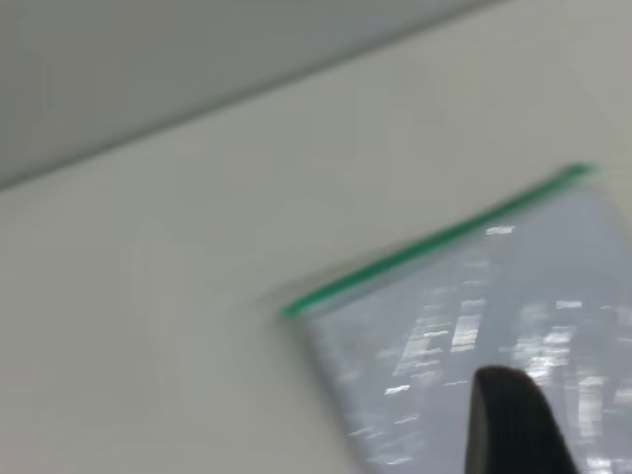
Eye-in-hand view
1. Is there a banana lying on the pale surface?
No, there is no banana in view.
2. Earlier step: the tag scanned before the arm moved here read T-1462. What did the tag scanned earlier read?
T-1462
3. Of point 552,49 and point 341,323, is the latter farther from the camera?
nope
4. Camera distance of point 287,45 in cm? Digits only.
70.5
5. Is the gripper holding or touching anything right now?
The dark finger overlaps the shiny bag in view, but it isn't clear whether it is touching it.
6. In this photo, does point 86,20 lie less than 100 centimetres from the point the shot was taken from?
yep
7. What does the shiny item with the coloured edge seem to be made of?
Clear plastic
8. Camera distance of the bag at 524,321 in cm? Digits only.
69.6
